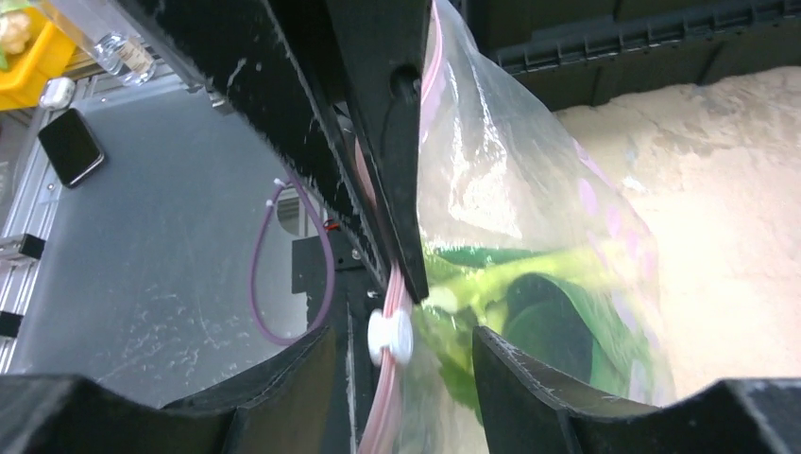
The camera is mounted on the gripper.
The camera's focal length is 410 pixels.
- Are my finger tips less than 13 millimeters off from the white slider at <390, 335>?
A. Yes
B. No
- B.
